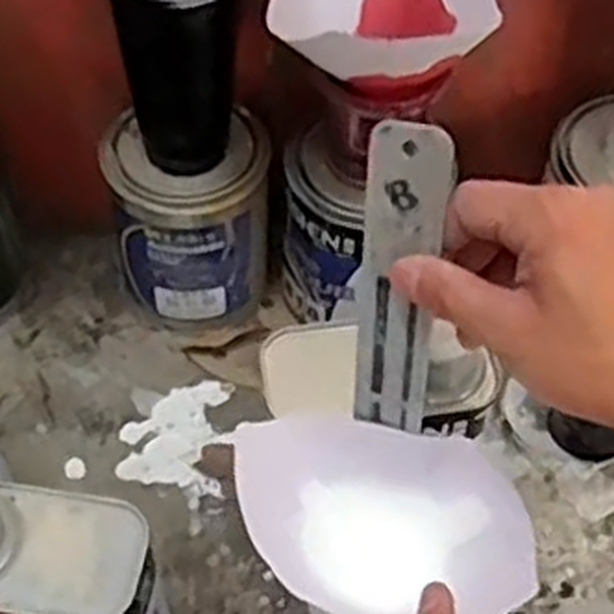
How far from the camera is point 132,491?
67.8 cm

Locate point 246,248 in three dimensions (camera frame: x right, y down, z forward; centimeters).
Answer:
(-4.0, -3.8, 70.1)

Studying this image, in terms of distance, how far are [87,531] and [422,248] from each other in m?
0.200

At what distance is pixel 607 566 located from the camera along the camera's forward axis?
65.0 cm

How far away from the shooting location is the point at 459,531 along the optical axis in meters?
0.488

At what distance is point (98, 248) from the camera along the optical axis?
0.793 m

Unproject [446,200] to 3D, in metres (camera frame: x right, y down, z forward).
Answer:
(0.053, -0.040, 0.410)

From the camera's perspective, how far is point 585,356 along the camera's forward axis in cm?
37.0

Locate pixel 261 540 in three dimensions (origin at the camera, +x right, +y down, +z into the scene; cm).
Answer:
(-1.9, 10.1, 44.6)

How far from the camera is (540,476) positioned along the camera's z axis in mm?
687

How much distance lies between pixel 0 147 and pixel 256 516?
39.0 cm

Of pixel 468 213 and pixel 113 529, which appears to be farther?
pixel 113 529

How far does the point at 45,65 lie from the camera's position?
27.58 inches

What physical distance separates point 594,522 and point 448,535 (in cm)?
21.5

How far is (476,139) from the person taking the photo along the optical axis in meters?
0.726

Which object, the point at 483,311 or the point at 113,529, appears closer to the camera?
the point at 483,311

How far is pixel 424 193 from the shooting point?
1.351 feet

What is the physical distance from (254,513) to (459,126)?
367 mm

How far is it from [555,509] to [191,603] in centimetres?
23.9

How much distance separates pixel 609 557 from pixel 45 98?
1.556ft
